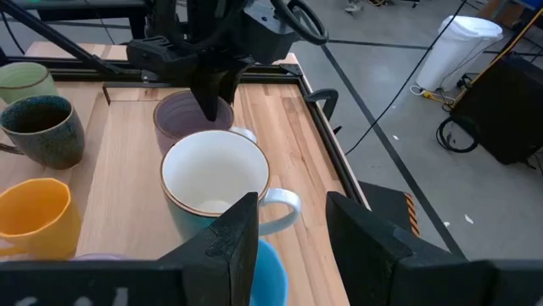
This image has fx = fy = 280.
What's the camera depth reading for pixel (251, 235)?
1) 0.05 m 2) 0.09 m
-> 2
At what distance from the camera does pixel (82, 194) appear?
1) 0.25 m 2) 0.49 m
-> 2
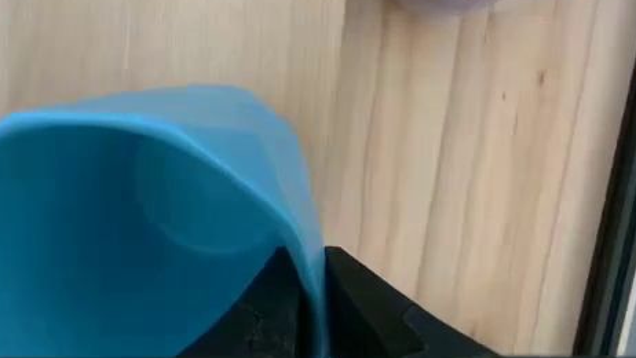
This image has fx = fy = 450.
What's the camera depth reading for pixel (538, 28)?
1) 0.16 m 2) 0.35 m
-> 2
At what distance from the camera does pixel (450, 76) appear?
1) 0.23 m 2) 0.35 m
-> 2
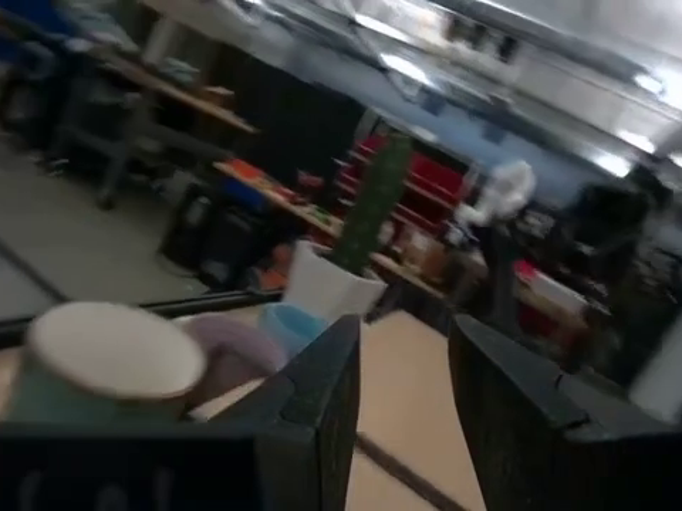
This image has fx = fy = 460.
What's the camera depth reading for pixel (56, 50)?
1) 5.17 m 2) 3.63 m
-> 2
At what distance from the camera does pixel (418, 348) appear?
1) 0.29 m 2) 0.67 m 3) 0.44 m 4) 0.20 m
-> 3
